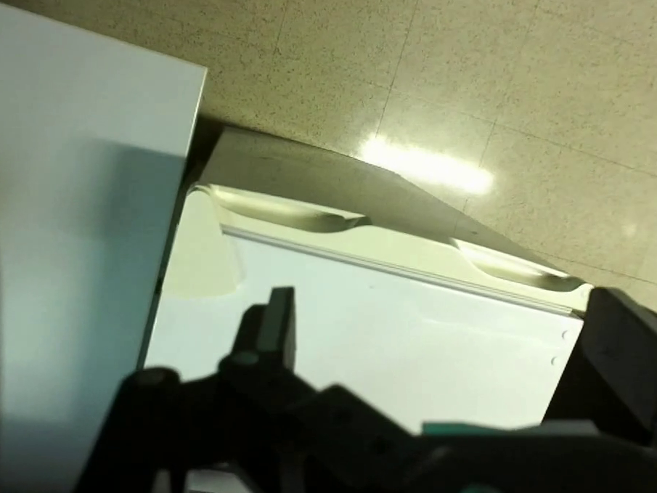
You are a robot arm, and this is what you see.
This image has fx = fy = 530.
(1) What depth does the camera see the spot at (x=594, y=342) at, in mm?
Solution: Close to 153 mm.
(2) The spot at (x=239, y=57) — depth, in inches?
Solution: About 50.6 in from the camera.
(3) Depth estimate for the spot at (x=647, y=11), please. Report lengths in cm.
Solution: It's 138.1 cm away.
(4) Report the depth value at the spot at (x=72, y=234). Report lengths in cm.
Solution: Roughly 65.3 cm from the viewpoint.
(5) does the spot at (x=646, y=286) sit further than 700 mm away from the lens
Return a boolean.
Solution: True
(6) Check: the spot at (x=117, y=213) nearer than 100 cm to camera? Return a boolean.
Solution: True
